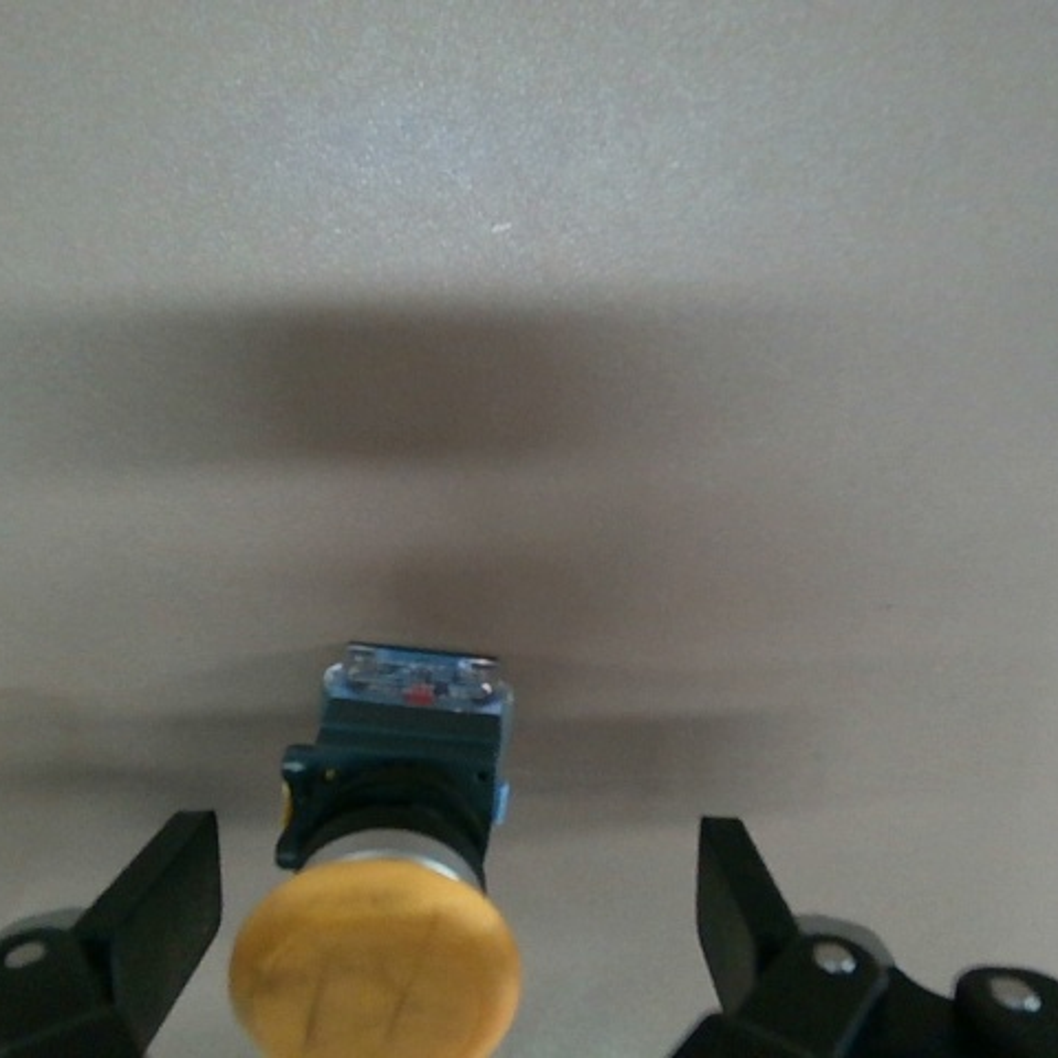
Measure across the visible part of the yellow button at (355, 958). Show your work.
Real size: about 3.8 cm
Opposite edges: (232, 958), (519, 958)
Apparent size = 519 - 232 = 287 px
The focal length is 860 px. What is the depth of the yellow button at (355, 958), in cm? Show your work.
Depth = focal length * real size / apparent size = 860 * 3.8 / 287 = 11.4 cm
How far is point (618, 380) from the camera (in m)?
0.17
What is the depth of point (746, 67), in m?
0.15
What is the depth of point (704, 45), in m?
0.15
